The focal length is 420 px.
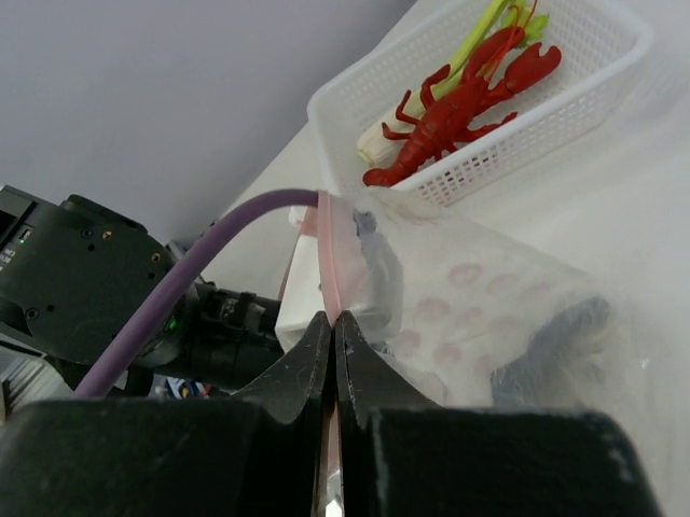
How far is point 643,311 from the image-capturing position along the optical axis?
36.6 cm

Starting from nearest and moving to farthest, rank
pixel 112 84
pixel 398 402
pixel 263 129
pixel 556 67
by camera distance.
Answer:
pixel 398 402 → pixel 556 67 → pixel 112 84 → pixel 263 129

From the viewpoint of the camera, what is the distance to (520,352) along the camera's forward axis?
380 mm

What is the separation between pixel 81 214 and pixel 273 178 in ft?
1.845

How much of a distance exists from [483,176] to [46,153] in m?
0.637

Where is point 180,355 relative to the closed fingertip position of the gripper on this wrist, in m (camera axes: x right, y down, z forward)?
(-0.085, 0.031, 0.079)

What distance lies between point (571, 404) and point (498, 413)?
377mm

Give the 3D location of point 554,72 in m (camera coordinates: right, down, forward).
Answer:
(0.263, -0.238, 0.524)

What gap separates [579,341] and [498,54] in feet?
1.194

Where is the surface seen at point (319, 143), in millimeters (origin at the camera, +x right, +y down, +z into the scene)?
(-33, -153, 547)

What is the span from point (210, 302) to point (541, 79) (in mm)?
489

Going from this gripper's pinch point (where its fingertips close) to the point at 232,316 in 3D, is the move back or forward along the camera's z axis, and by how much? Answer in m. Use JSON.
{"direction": "forward", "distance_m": 0.082}

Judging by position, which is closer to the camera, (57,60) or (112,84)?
(57,60)

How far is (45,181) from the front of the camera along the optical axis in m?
0.656

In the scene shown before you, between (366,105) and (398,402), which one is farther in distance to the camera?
(366,105)

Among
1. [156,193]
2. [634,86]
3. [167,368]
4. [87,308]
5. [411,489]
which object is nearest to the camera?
[411,489]

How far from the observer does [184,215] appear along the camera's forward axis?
2.673 ft

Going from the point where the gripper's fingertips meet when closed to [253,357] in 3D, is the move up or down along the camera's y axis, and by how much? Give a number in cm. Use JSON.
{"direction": "down", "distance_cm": 3.1}

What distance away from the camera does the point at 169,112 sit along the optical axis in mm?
711

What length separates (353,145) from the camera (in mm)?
611

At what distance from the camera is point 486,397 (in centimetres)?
37.1

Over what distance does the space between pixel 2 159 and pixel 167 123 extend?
24.1 centimetres

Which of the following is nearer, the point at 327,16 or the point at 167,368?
the point at 167,368

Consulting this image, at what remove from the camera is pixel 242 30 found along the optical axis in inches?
28.16

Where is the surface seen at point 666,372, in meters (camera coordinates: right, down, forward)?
(0.260, 0.089, 0.337)

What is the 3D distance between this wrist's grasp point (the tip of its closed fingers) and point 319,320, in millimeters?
18

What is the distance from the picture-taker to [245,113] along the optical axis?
787mm
